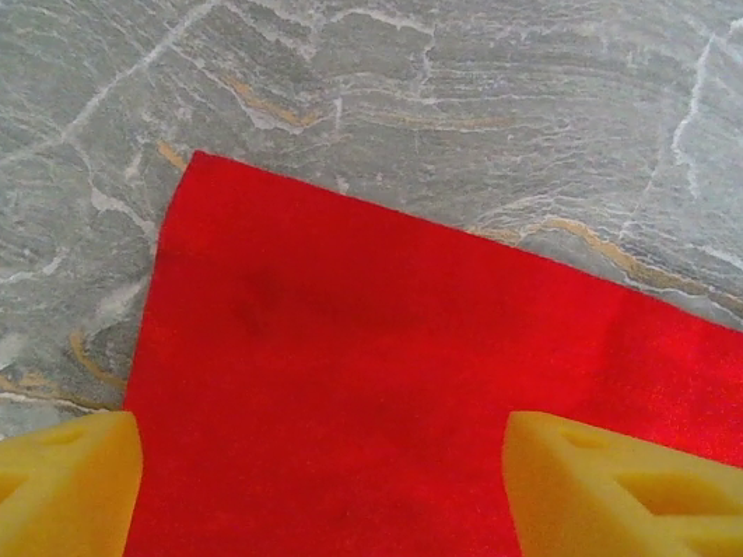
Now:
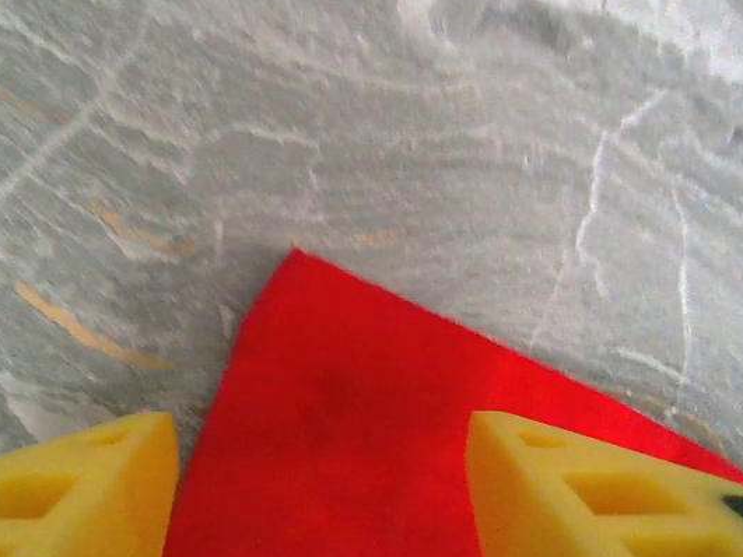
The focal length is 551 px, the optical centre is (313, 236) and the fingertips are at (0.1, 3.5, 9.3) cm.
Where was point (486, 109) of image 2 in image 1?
[595, 6]
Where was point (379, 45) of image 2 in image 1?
out of view
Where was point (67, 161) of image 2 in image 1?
[205, 35]
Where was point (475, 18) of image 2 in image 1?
out of view
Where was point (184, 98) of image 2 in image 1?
out of view
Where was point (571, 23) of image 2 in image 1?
out of view
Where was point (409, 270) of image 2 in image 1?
[510, 156]
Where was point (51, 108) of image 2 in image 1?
out of view
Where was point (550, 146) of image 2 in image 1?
[656, 46]
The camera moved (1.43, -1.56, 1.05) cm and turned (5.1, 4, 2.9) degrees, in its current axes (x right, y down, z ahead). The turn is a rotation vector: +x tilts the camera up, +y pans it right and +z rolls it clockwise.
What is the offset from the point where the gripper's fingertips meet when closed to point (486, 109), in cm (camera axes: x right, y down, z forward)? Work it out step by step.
Same point in image 1: (595, 6)
Lens distortion: small
Without the rotation = (595, 6) rotated by (-5.1, -4, -2.9) degrees = (530, 56)
Disparity in y = 56 − 109 = -53 px
Pixels from centre = 56 − 236 = -180 px
Depth = (focal length × move down − pixels from centre × move ahead) ÷ disparity = (551 × (-1.56) − (-180) × 1.05) ÷ (-53) = (-859.56 − (-189)) ÷ (-53) = -670.56 ÷ (-53) = 12.7 cm
Right of the camera = (x − centre x) × depth ÷ focal length = (486 − 313) × 12.7 ÷ 551 = 4.0 cm
Down from the camera = (y − centre y) × depth ÷ focal length = (109 − 236) × 12.7 ÷ 551 = -2.9 cm
From the fingertips = (right, down, depth) − fingertips = (4.0, -2.9, 12.7) − (0.1, 3.5, 9.3) = (3.9, -6.4, 3.4) cm
Would closing now pinch that exact spot? no
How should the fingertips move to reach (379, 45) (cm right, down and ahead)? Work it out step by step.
Same point in image 1: out of view, so can't triangulate
Depth by eye ≈ 11.7 cm
Right of the camera = (x − centre x) × depth ÷ focal length = (379 − 313) × 11.7 ÷ 551 = 1.4 cm
Down from the camera = (y − centre y) × depth ÷ focal length = (45 − 236) × 11.7 ÷ 551 = -4.1 cm
From the fingertips = (right, down, depth) − fingertips = (1.4, -4.1, 11.7) − (0.1, 3.5, 9.3) = (1.3, -7.6, 2.4) cm
Would closing now pinch that exact spot? no
